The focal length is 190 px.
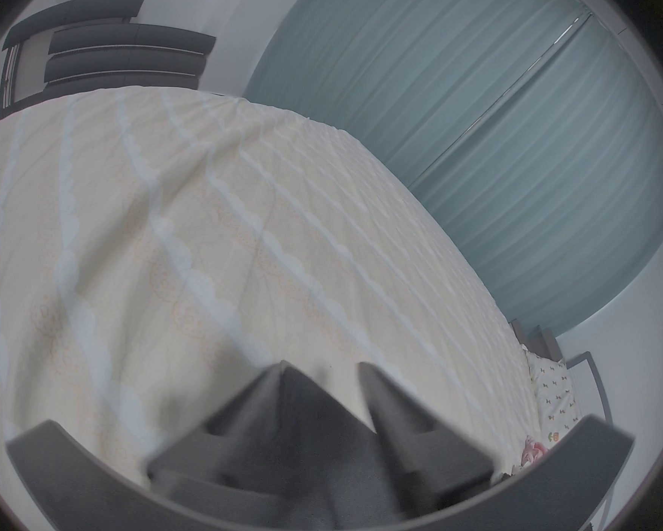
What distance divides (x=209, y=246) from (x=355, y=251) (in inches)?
6.74

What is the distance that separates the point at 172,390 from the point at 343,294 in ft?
0.510

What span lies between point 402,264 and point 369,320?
0.160 metres

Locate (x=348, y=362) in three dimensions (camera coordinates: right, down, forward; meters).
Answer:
(0.015, 0.078, 0.147)

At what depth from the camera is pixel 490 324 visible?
1.768 ft

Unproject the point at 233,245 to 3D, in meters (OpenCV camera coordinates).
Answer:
(-0.078, -0.016, 0.143)

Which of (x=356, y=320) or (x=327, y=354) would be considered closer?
(x=327, y=354)

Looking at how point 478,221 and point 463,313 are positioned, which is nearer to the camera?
point 463,313

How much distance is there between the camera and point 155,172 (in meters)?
0.121

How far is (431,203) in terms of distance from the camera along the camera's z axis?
114.9 cm

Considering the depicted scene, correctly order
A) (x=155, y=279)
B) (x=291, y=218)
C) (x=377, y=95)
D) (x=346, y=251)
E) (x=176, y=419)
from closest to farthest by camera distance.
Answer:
(x=176, y=419), (x=155, y=279), (x=291, y=218), (x=346, y=251), (x=377, y=95)

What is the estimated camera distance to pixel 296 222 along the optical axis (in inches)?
8.20

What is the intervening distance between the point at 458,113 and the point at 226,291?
1.411 metres

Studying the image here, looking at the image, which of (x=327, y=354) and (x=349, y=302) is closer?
(x=327, y=354)

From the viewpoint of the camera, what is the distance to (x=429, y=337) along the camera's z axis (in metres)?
0.246

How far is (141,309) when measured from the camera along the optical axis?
0.258ft

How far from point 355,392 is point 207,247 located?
0.158 metres

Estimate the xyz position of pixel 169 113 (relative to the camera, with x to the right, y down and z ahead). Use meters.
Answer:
(-0.214, -0.207, 0.169)

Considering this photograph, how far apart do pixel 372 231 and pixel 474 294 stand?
515mm

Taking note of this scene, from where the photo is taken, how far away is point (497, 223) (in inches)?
38.90

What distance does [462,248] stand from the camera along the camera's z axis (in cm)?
115.8

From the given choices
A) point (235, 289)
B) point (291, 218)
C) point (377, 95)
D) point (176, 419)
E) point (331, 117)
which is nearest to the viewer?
point (176, 419)

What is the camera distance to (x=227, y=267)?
13.0 cm
